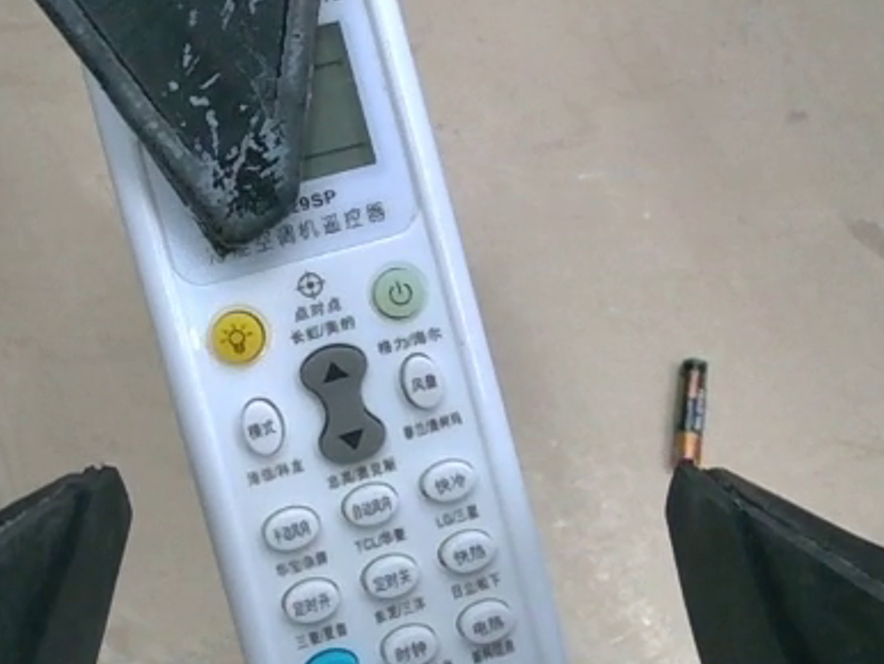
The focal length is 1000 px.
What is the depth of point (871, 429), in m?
0.40
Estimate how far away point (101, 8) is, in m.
0.14
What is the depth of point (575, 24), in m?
0.43
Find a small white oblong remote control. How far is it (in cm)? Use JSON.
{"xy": [346, 433], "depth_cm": 14.9}
